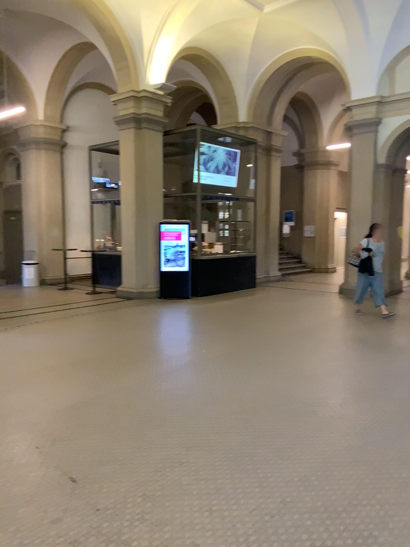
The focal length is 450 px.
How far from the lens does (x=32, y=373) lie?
4.89 metres

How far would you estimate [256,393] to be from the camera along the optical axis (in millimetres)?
4426

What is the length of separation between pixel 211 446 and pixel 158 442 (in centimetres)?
41

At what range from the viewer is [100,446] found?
335 centimetres

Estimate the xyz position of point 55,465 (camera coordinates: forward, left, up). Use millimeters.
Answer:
(3074, 1006, -1342)

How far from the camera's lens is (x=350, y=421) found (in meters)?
3.80

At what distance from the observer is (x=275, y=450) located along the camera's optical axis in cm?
330

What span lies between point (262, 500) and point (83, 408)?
1943 millimetres

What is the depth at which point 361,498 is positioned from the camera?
272 cm

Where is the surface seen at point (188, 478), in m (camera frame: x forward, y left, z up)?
(2.94, 0.10, -1.36)

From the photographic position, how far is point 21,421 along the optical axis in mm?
3762

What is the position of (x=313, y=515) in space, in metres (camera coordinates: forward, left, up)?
(2.57, -0.62, -1.40)

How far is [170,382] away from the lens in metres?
4.69

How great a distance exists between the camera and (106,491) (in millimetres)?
2785
